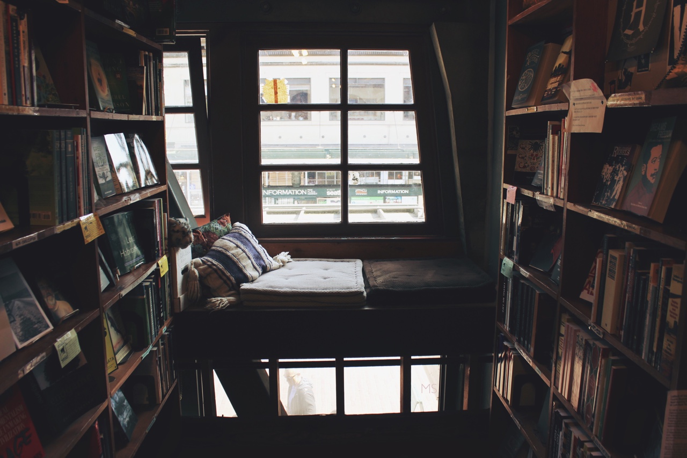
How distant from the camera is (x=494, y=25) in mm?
3203

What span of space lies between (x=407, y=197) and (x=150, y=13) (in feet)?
6.62

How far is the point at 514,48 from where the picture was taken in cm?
234

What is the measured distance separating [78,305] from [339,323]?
144 cm

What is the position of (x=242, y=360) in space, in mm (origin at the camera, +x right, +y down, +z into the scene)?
(-616, 802, 3090)

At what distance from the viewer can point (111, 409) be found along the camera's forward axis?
6.37 ft

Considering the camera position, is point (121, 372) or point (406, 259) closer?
point (121, 372)

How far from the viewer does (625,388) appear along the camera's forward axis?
4.88ft

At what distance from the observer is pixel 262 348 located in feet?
9.30

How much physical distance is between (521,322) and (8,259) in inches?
78.1

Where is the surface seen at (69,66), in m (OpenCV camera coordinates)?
(-0.87, -0.52, 1.60)

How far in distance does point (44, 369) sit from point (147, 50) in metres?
1.52

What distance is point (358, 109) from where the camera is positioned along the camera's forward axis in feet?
11.5

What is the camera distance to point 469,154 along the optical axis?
3.33 m

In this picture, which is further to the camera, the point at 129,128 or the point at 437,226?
the point at 437,226

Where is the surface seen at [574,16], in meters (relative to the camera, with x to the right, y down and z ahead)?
(0.79, -0.72, 1.72)

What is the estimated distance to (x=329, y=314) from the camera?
111 inches

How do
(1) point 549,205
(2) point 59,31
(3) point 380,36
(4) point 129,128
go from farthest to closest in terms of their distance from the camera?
(3) point 380,36 → (4) point 129,128 → (1) point 549,205 → (2) point 59,31

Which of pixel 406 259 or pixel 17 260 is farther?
pixel 406 259

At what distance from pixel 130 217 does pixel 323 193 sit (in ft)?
5.23

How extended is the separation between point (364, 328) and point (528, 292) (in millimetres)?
983

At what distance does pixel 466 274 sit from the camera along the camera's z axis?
3.09 meters

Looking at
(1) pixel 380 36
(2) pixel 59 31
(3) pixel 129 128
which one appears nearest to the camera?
(2) pixel 59 31
